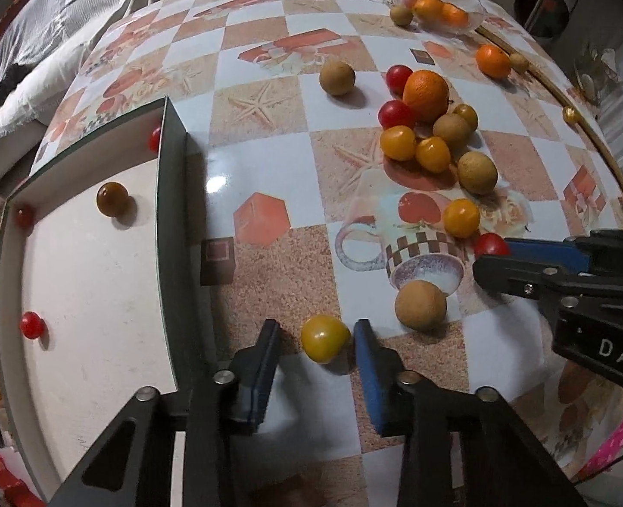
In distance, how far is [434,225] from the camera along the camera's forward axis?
14.0 centimetres

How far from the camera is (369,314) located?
12.9 centimetres

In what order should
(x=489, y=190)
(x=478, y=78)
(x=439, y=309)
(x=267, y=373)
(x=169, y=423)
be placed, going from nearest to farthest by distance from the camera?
1. (x=169, y=423)
2. (x=267, y=373)
3. (x=439, y=309)
4. (x=489, y=190)
5. (x=478, y=78)

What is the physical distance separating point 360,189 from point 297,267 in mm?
56

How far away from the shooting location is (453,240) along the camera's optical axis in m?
0.138

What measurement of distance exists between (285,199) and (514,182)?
16.5cm

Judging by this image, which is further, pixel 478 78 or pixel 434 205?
pixel 478 78

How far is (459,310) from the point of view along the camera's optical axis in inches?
5.02

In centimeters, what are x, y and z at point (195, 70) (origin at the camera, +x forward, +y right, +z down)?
(18.0, -10.5, -16.3)

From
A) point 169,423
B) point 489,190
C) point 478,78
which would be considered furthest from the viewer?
point 478,78

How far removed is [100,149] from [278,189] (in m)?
0.144

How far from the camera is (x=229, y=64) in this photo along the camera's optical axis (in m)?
0.180

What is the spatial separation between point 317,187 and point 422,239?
6.5cm

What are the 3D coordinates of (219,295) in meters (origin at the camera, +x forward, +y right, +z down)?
(0.132, -0.048, 0.022)

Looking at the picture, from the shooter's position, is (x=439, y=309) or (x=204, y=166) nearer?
(x=439, y=309)

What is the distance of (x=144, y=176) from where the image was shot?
14.9 cm

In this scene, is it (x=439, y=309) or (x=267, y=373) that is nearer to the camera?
(x=267, y=373)

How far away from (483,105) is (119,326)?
314 millimetres

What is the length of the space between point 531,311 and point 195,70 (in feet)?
1.060

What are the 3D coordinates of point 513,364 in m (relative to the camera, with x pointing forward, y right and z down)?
(0.117, 0.123, 0.067)

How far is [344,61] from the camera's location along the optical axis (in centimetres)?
17.7

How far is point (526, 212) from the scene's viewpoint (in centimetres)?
14.2

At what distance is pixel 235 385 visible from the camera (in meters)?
0.075
